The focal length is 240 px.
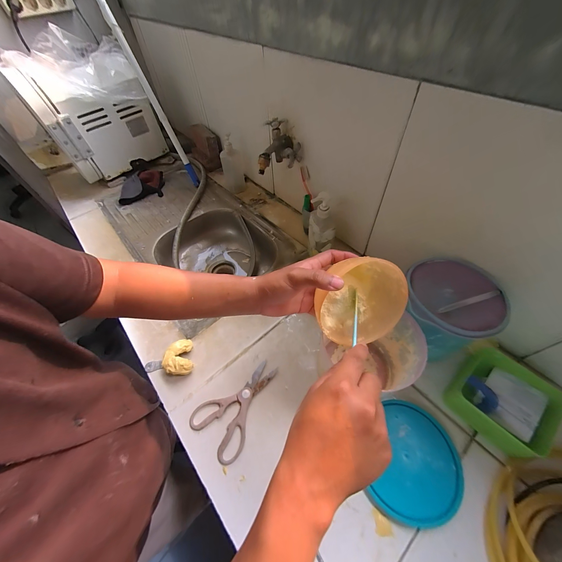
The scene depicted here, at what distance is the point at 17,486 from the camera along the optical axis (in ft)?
0.612

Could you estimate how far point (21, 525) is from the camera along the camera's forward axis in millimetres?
180

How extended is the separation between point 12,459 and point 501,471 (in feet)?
2.072

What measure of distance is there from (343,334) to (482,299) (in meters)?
0.278

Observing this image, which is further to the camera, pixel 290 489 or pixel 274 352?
pixel 274 352

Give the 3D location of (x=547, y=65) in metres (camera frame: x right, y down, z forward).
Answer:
(0.301, -0.245, 0.272)

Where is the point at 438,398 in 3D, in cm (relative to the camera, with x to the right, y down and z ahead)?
(31.1, 23.1, 47.3)

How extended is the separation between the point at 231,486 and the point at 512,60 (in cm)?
71.0

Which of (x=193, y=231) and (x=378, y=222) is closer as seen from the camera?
(x=378, y=222)

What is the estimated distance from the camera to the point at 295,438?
8.46 inches

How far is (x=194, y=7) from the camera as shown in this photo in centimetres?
70.4

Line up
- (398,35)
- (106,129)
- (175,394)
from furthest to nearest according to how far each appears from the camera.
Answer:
(106,129) > (175,394) > (398,35)

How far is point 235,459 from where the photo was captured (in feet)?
1.384

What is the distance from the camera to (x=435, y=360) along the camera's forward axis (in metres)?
0.499

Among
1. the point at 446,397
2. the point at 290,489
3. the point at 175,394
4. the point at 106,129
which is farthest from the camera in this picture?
the point at 106,129

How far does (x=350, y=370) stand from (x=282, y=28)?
2.152ft

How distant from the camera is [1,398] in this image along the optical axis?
0.196 m

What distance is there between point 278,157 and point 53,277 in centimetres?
57.6

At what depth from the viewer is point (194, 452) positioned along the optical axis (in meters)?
0.430

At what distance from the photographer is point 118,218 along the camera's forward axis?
846 mm

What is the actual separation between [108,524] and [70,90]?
1067 mm

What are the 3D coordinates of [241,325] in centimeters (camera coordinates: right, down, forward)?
(-9.5, 10.8, 58.1)

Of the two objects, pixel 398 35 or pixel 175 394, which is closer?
pixel 398 35
